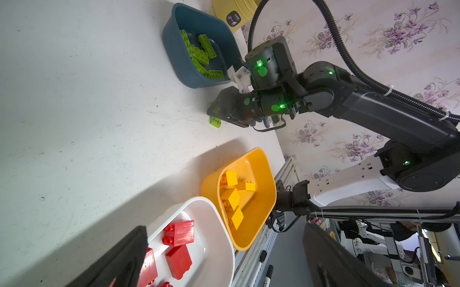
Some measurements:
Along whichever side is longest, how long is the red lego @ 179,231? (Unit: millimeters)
~48 mm.

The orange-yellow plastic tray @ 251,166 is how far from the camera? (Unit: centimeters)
~50.5 cm.

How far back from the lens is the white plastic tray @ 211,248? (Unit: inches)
~12.5 in.

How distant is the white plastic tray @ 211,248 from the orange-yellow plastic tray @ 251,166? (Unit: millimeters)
~248 mm.

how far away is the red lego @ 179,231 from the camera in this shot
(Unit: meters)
~0.261 m.

